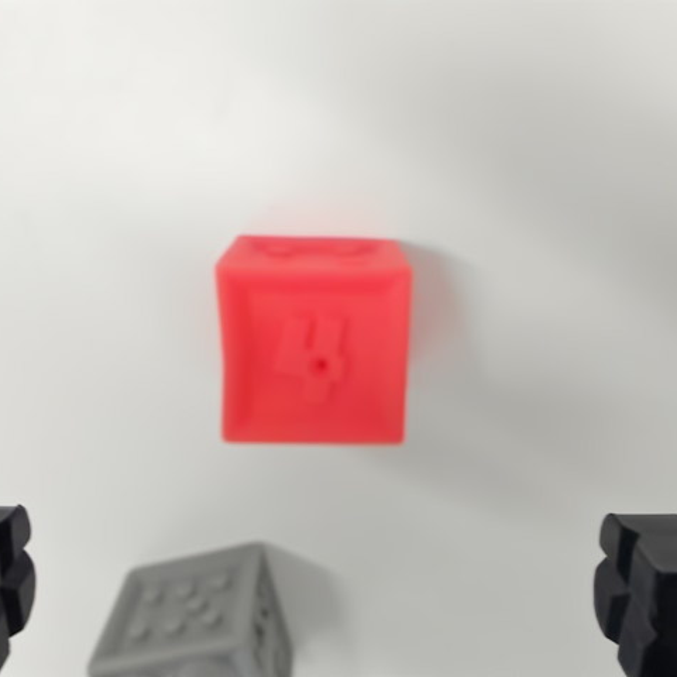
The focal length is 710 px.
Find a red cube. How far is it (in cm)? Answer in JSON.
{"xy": [313, 306], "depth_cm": 19.9}
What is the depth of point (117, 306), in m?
0.250
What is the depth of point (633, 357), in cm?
25.5
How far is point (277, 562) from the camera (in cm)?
27.9
